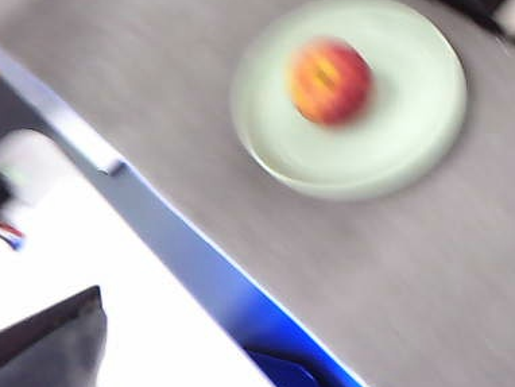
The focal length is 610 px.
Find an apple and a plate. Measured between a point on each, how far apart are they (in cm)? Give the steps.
Apple: pixel (329, 81), depth ≈ 49.4 cm
Plate: pixel (414, 120), depth ≈ 53.7 cm
Offset across the image ≈ 8.0 cm
Depth offset = 53.7 - 49.4 = 4.3 cm
Distance = √(offset across the image² + depth offset²) = √(8.0² + 4.3²) = 9.1 cm
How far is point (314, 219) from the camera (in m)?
0.519
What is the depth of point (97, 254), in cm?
54.6
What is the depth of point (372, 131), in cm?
54.1
